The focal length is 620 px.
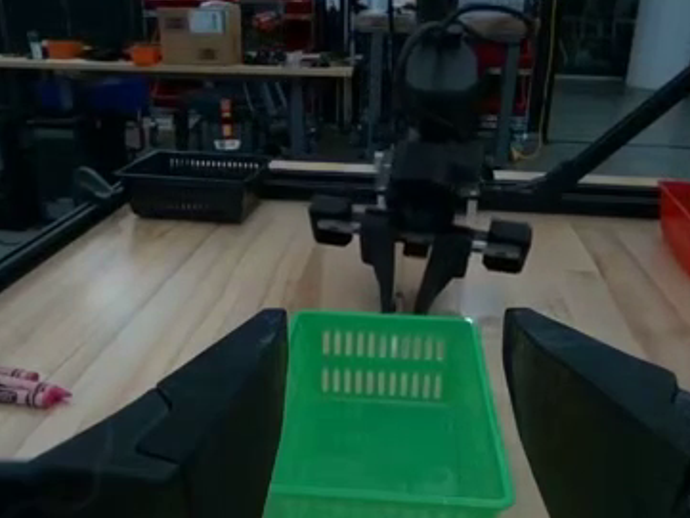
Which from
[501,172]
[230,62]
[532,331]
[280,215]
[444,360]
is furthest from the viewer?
[230,62]

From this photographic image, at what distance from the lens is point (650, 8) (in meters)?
4.506

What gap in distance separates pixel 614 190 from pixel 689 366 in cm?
36.5

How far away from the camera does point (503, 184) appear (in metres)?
0.761

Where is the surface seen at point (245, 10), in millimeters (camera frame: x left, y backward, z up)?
(470, -2880, 1176)

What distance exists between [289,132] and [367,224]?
2.664m

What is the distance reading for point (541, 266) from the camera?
1.935 ft

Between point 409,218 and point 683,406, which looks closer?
point 683,406

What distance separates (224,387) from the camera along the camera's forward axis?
2.93 inches

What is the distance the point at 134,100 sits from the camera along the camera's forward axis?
298.6 cm

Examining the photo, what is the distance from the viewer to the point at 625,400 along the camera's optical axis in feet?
0.235

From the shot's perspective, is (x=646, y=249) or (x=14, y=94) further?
(x=14, y=94)

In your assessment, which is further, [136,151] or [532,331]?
[136,151]

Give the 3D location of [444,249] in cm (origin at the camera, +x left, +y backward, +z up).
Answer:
(-7.8, -48.4, 0.8)

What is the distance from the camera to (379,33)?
2.496 meters

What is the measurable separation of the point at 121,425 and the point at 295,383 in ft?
0.978

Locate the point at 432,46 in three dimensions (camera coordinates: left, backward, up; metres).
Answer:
(-0.070, -0.487, 0.170)

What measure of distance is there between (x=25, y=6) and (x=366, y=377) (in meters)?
4.062

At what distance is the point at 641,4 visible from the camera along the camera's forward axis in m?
4.531

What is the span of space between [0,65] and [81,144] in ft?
1.629

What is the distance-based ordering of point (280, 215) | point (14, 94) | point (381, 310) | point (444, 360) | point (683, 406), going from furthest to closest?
point (14, 94) → point (280, 215) → point (381, 310) → point (444, 360) → point (683, 406)

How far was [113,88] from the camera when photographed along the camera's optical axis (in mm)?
2964

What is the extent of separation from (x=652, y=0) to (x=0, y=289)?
5.103 meters
